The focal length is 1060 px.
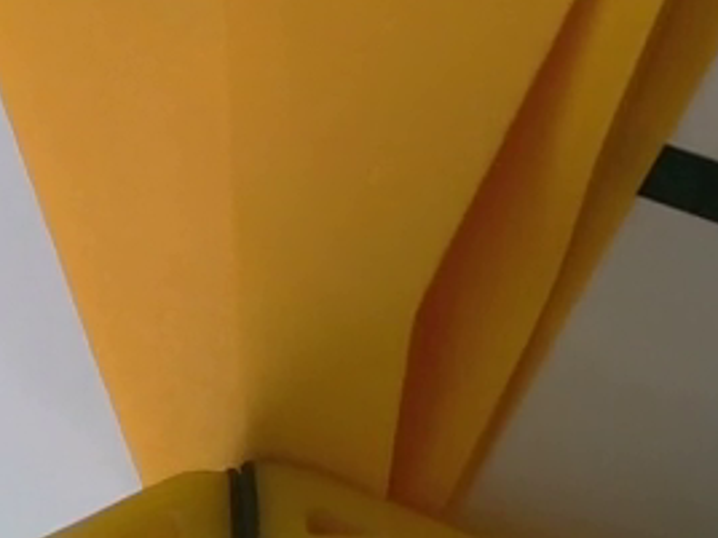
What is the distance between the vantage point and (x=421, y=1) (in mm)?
73

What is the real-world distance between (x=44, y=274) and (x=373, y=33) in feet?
0.147

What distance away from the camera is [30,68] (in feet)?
0.306

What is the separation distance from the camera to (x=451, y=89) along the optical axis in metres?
0.075

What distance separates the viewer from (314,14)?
0.077 m

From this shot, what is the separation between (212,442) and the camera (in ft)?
0.318

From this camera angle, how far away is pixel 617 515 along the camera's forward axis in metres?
0.082

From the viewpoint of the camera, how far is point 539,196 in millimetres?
75

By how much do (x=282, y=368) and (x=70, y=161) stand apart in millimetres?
27

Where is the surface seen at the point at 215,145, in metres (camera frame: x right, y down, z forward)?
(-0.012, -0.010, 0.086)

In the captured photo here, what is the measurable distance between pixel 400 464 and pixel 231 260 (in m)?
0.021

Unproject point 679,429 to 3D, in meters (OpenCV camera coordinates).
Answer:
(0.022, 0.011, 0.078)

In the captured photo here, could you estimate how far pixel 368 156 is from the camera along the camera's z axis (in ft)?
0.261

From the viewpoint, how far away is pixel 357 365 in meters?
0.086

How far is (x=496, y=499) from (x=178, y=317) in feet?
0.100

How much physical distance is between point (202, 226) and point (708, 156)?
0.040 m

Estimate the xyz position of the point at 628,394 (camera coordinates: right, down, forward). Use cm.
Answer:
(1.9, 0.9, 7.9)
